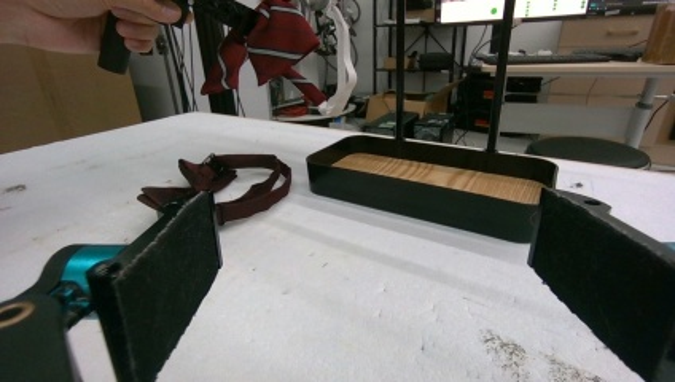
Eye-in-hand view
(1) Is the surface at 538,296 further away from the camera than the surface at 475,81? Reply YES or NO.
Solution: NO
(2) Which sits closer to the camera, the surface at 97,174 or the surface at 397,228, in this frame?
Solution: the surface at 397,228
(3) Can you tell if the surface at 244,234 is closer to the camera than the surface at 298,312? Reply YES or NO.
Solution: NO
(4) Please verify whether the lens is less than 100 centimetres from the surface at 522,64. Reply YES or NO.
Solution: NO
